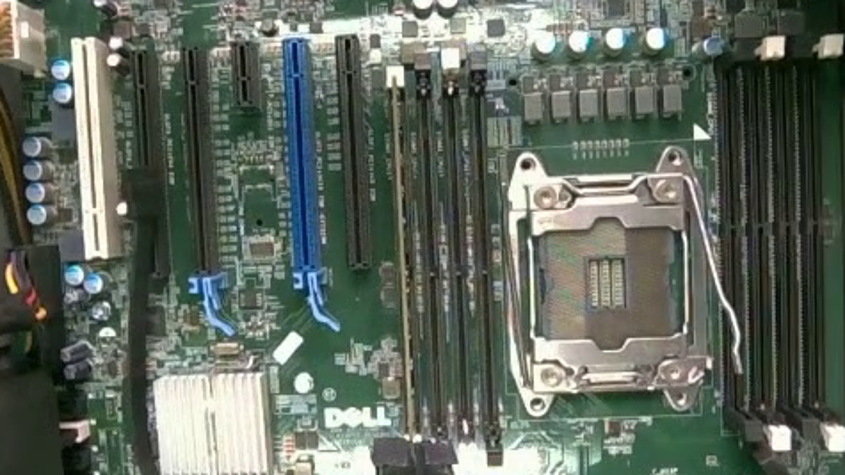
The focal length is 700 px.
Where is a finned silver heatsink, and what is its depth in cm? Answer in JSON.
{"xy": [210, 424], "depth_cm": 28.2}
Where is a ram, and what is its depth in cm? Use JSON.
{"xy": [404, 265], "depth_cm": 27.7}
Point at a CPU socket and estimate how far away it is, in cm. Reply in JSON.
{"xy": [605, 276], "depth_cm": 27.3}
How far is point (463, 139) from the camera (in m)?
0.275
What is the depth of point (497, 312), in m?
0.277
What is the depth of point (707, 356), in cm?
27.1
